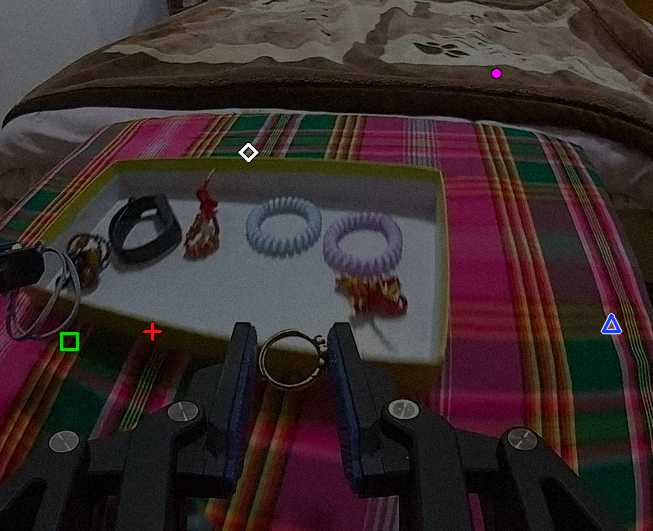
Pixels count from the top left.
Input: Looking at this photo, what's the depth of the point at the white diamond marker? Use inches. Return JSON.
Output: {"result_in": 13.8}
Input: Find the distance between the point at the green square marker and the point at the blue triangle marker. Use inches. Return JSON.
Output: {"result_in": 13.3}
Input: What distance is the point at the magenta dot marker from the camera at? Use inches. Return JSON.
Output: {"result_in": 23.3}
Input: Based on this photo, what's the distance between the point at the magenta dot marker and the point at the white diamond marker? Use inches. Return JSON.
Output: {"result_in": 19.8}
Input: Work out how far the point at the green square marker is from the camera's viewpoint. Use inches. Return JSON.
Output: {"result_in": 8.3}
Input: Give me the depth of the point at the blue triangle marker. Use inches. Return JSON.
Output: {"result_in": 7.6}
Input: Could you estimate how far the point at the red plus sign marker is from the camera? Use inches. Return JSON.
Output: {"result_in": 7.5}
